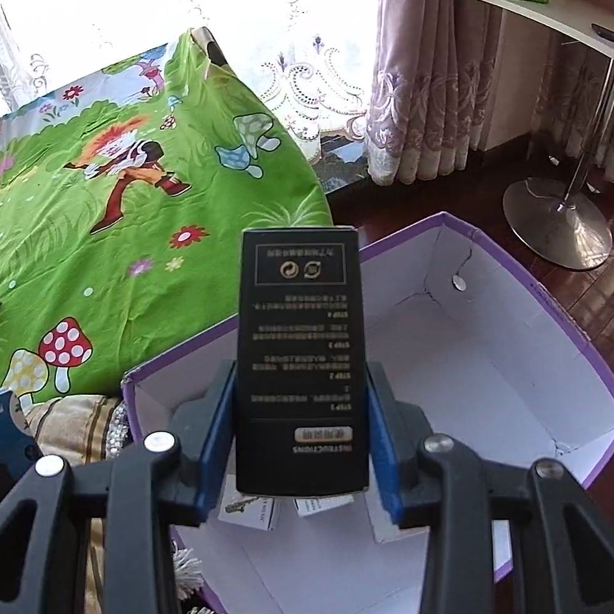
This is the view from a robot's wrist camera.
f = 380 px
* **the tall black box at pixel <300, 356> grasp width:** 4cm
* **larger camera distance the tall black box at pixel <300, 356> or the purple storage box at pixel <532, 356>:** the purple storage box
